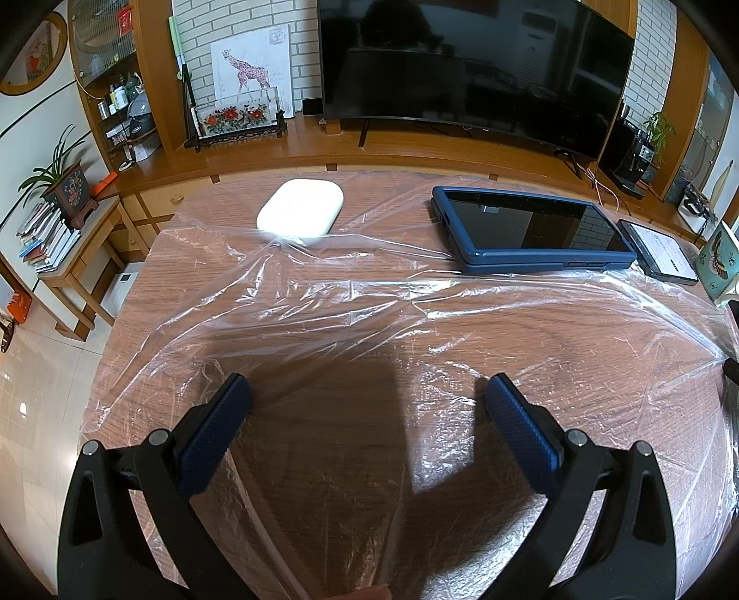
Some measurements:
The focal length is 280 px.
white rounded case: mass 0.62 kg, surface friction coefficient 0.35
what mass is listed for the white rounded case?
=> The white rounded case is listed at 0.62 kg.
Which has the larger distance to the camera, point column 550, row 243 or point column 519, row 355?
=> Point column 550, row 243.
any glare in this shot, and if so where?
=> Yes, there are bright reflections on the clear plastic sheet.
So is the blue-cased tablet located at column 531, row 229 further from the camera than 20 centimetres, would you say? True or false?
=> False.
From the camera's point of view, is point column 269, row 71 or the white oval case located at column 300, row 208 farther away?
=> Point column 269, row 71.
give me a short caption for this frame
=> Gripper over a plastic-covered table
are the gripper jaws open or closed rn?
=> The gripper jaws are open.
